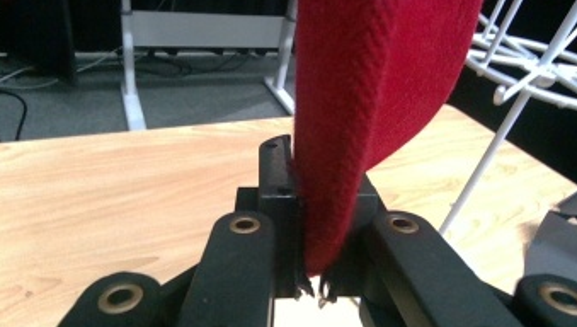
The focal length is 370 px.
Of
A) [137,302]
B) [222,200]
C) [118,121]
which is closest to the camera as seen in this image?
[137,302]

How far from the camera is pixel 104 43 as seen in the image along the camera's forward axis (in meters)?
1.828

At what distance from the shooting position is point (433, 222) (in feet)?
1.351

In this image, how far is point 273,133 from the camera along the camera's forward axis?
0.493m

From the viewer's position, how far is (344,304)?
1.000 feet

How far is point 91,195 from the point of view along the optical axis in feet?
1.114

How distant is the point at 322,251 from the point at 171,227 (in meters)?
0.274

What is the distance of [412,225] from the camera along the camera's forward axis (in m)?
0.077

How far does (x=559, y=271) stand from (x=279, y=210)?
38.8 centimetres

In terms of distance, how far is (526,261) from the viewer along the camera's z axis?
388mm

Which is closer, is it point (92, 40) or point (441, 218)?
point (441, 218)

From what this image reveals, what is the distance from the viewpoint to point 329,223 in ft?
0.260

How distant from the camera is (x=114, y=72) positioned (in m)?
1.810

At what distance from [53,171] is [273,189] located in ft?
1.161

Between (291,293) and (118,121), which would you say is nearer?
(291,293)

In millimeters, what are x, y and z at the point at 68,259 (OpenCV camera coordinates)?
(-173, 76, 282)

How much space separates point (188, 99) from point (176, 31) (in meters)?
0.317

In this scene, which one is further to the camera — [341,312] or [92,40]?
[92,40]

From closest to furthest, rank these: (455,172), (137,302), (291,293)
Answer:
(137,302) → (291,293) → (455,172)

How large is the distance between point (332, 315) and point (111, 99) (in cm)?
160.3

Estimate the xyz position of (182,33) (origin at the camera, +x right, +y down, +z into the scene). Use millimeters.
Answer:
(-463, -570, 1579)

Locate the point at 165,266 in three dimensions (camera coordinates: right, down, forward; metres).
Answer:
(-0.100, 0.084, 0.296)
